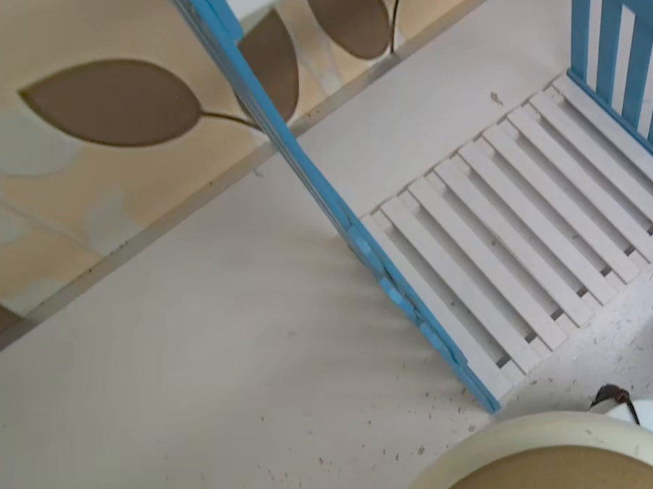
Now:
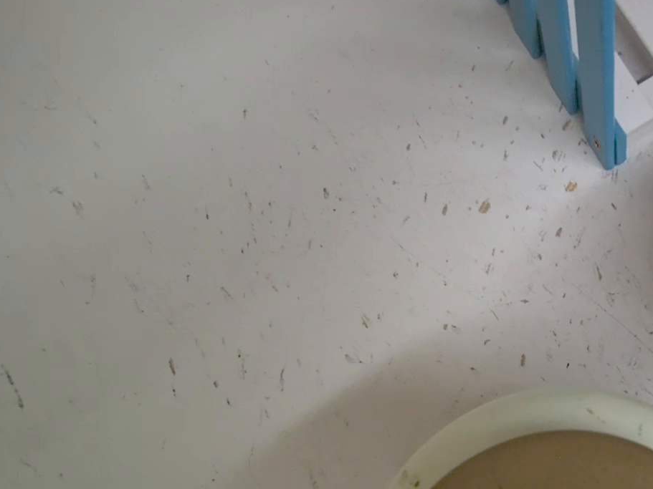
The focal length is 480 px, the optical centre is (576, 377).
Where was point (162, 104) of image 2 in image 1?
[206, 422]
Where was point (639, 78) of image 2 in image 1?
[500, 364]
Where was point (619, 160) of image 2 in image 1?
[496, 408]
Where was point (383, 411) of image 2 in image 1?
out of view
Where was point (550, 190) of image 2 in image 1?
[459, 433]
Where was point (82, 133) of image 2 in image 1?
[154, 451]
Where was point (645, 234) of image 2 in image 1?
hidden
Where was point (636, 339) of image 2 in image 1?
out of view
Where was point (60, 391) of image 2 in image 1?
out of view
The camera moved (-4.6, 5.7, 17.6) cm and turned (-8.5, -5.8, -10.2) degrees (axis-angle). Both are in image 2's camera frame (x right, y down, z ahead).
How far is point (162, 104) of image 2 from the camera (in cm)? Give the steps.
Same point in image 1: (206, 422)
Lens distortion: small, but non-square pixels can throw off triangulation
Estimated depth: about 25.4 cm
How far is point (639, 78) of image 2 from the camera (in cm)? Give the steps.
Same point in image 1: (500, 364)
Lens distortion: small, but non-square pixels can throw off triangulation
Estimated depth: about 23.8 cm
